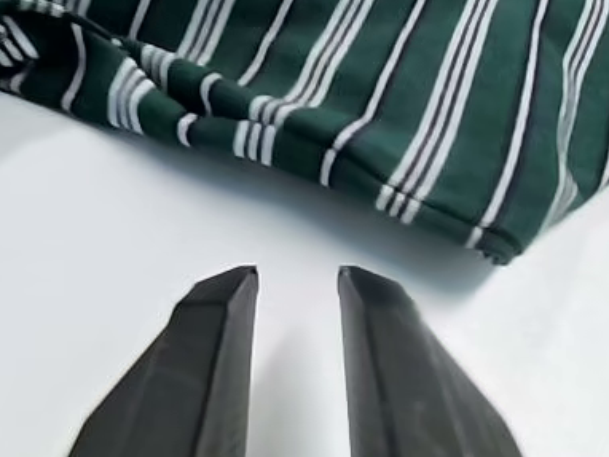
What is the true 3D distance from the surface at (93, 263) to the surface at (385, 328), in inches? Just about 3.9 in.
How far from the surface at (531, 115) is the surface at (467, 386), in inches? roughly 4.9 in
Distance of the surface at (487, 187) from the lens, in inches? The camera is 5.4 in from the surface at (487, 187).
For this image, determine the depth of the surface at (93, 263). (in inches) Around 5.4 in.
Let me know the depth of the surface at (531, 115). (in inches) The depth is 6.3 in.
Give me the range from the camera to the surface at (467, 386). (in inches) Maybe 2.5 in.
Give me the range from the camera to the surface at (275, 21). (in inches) About 7.0 in.
